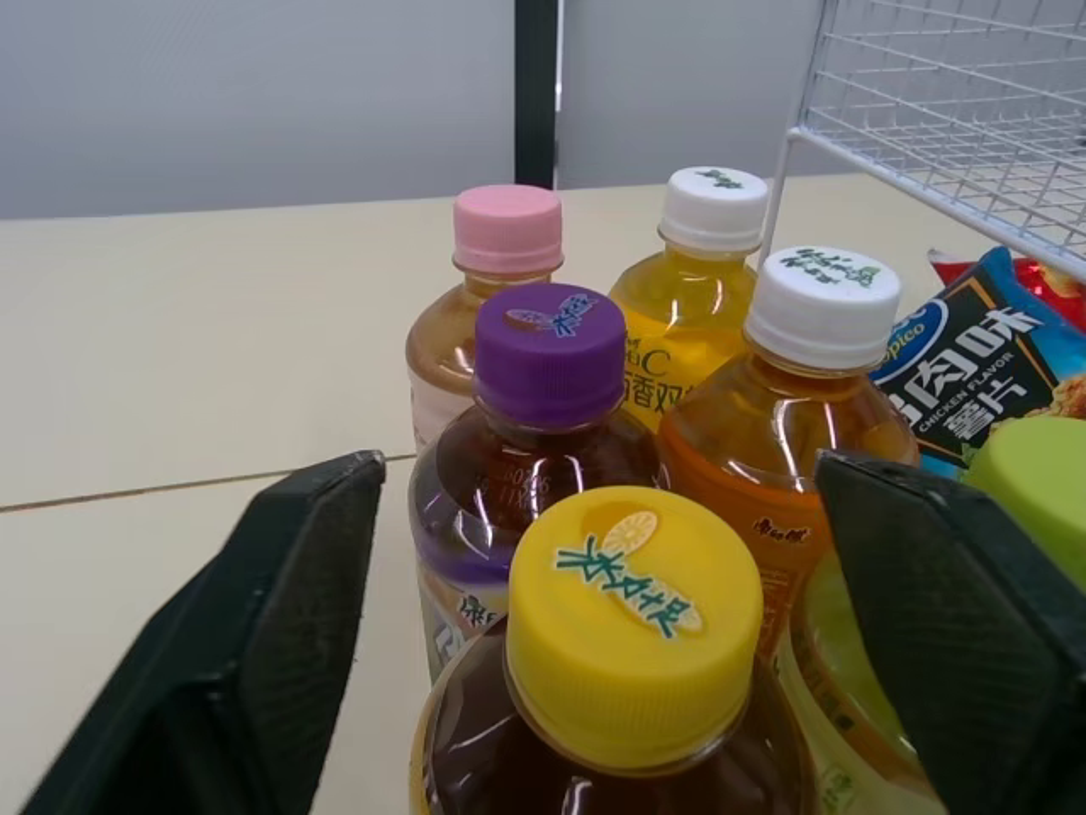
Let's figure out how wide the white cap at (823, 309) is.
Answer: roughly 2.8 centimeters
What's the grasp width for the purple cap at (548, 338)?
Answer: roughly 2.8 centimeters
